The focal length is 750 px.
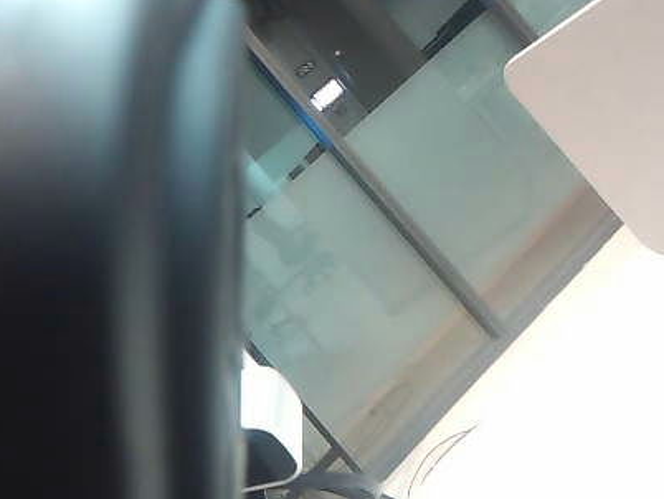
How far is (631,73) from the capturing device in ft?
2.613

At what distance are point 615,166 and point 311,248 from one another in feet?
6.348

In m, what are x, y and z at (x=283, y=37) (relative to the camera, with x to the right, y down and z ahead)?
(-0.188, -0.813, 2.884)

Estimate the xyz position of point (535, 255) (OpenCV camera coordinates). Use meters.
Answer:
(0.792, 0.023, 3.026)

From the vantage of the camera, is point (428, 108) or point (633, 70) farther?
point (428, 108)

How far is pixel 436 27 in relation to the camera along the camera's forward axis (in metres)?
3.040

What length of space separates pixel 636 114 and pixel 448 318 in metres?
2.113

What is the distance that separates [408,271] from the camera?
2887 millimetres

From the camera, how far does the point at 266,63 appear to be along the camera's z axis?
9.358 ft

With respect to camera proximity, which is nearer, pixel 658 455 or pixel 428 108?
pixel 658 455

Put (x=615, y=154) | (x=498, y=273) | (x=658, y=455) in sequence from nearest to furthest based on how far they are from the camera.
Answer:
1. (x=658, y=455)
2. (x=615, y=154)
3. (x=498, y=273)

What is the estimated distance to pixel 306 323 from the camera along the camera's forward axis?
277.1 centimetres

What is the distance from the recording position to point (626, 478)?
28.12 inches

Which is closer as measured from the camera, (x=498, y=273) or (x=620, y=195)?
(x=620, y=195)

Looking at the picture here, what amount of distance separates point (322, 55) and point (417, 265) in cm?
88.4

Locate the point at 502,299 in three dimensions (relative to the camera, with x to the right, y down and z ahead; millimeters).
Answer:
(655, 195, 2969)

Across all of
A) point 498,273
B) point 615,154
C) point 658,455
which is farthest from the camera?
point 498,273

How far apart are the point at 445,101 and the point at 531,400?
219.0cm

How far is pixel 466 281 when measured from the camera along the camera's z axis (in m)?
2.920

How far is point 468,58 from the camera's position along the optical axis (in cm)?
305.8

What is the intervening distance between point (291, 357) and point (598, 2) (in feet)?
7.006

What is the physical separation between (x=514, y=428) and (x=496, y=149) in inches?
87.65

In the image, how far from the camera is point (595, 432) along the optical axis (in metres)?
0.812
